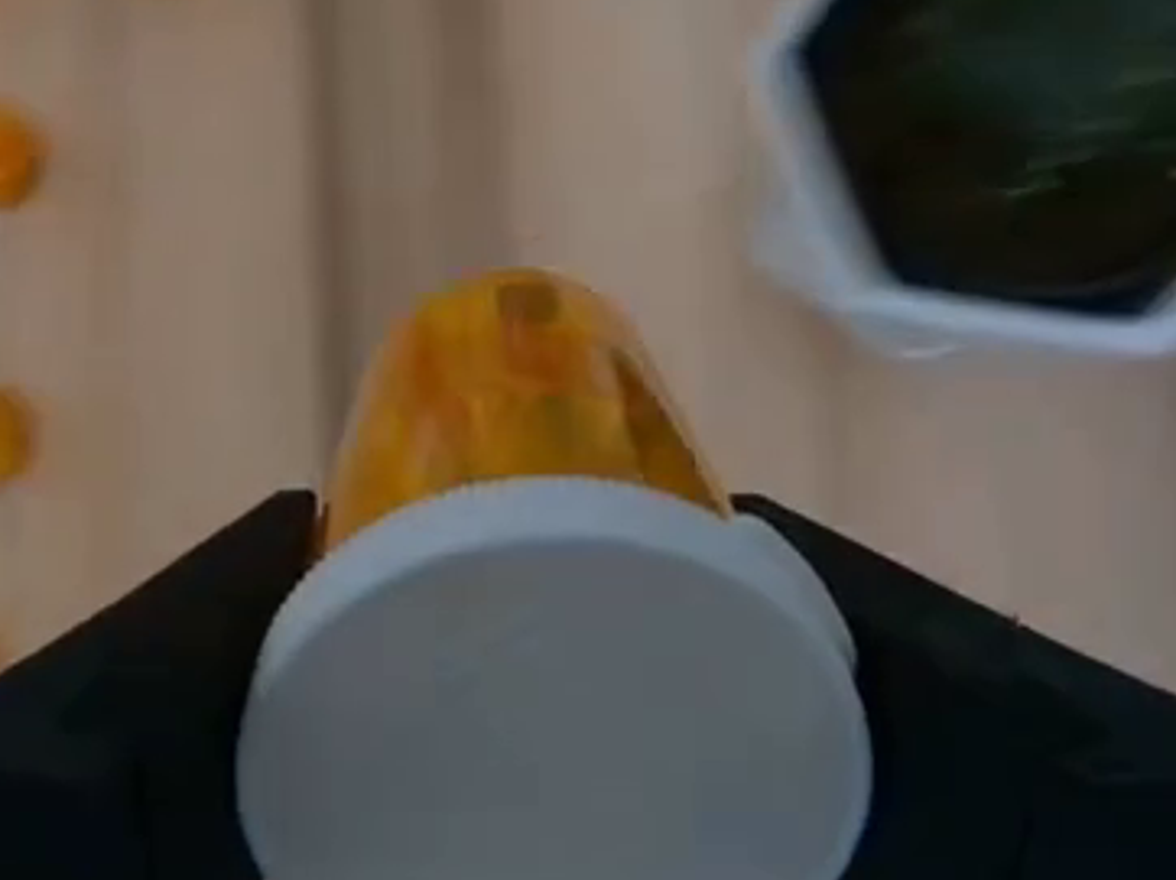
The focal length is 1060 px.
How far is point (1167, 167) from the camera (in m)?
0.27
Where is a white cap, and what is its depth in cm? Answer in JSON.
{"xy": [553, 732], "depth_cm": 7.1}
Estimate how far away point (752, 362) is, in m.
0.41
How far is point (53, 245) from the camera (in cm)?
41.1
